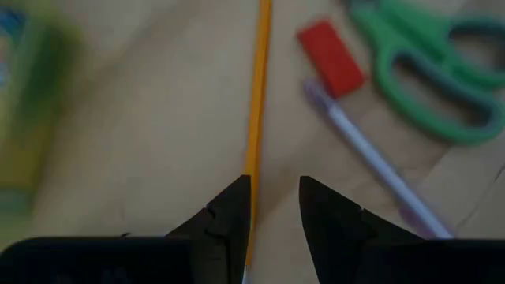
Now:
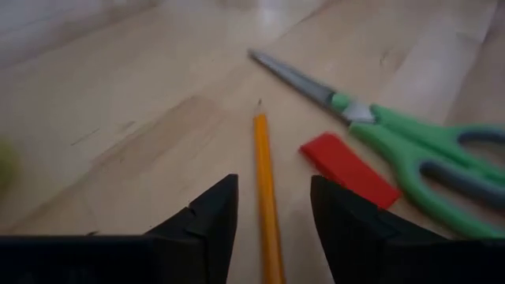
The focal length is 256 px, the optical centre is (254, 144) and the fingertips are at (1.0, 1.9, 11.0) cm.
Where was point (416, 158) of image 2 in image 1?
[394, 48]
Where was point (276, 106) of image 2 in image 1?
out of view
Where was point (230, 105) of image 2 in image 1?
out of view
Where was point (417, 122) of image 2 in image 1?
[417, 11]
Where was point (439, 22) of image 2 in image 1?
out of view
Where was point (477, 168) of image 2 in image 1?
[449, 63]
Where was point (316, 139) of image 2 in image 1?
[311, 26]
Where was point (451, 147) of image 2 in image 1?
[438, 39]
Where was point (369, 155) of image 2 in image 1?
[356, 41]
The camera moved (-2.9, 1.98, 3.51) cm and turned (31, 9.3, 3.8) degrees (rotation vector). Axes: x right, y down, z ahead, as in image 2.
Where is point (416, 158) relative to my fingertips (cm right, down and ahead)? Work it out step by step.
Same point in image 1: (394, 48)
Lens distortion: small
Without the rotation = (394, 48) rotated by (-31, -9.3, -3.8) degrees = (336, 186)
Parallax in x = 336 − 416 = -80 px
Pixels from centre = 336 − 254 = 82 px
Depth = (focal length × move right − pixels from centre × move ahead) / parallax = (256 × (-2.9) − 82 × 3.51) / (-80) = (-742.4 − 287.82) / (-80) = -1030.22 / (-80) = 12.9 cm
Right of the camera = (x − centre x) × depth / focal length = (416 − 254) × 12.9 / 256 = 8.2 cm
Down from the camera = (y − centre y) × depth / focal length = (158 − 144) × 12.9 / 256 = 0.7 cm
From the fingertips = (right, down, depth) − fingertips = (8.2, 0.7, 12.9) − (1.0, 1.9, 11.0) = (7.2, -1.2, 1.9) cm
If I closed now, would that point be between the fingertips? no
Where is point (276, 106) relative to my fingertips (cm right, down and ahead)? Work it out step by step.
Same point in image 1: out of view, so can't triangulate
Depth by eye ≈ 16.1 cm
Right of the camera = (x − centre x) × depth / focal length = (276 − 254) × 16.1 / 256 = 1.4 cm
Down from the camera = (y − centre y) × depth / focal length = (106 − 144) × 16.1 / 256 = -2.4 cm
From the fingertips = (right, down, depth) − fingertips = (1.4, -2.4, 16.1) − (1.0, 1.9, 11.0) = (0.4, -4.3, 5.1) cm
If I closed now, would that point be between the fingertips? no
